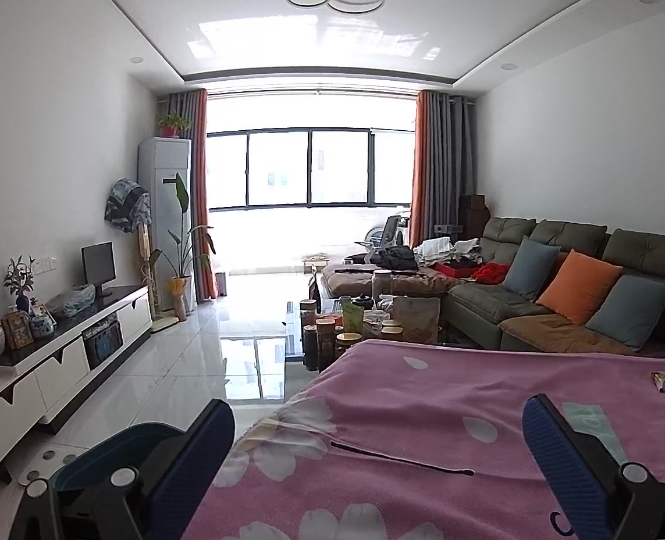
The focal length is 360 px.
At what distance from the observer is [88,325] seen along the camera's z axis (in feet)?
5.618

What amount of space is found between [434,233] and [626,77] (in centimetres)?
250.1

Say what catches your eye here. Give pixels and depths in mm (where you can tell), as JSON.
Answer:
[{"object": "big window", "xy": [310, 167]}, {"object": "floor tiles", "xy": [235, 342], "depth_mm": 2565}, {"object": "glossy ceiling", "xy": [310, 39], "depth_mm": 2541}]

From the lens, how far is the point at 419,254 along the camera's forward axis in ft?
10.226

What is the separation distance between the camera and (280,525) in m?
0.183

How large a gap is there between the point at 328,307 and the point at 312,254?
3139 millimetres

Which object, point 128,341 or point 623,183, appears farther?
point 128,341

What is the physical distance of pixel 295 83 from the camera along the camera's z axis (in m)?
3.475

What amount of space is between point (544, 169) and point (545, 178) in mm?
77

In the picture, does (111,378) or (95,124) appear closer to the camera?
(111,378)

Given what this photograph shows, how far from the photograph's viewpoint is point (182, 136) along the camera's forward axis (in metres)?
3.307

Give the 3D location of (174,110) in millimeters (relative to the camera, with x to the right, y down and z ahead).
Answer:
(-1741, -1733, 3332)

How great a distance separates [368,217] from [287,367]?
4.016m

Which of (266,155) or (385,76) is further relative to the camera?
(266,155)

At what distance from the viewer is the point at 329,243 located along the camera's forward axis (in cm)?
503.7

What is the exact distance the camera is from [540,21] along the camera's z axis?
174.2cm

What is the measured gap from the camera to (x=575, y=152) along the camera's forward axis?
2048mm

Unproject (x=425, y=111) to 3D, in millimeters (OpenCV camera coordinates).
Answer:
(951, -1737, 3528)
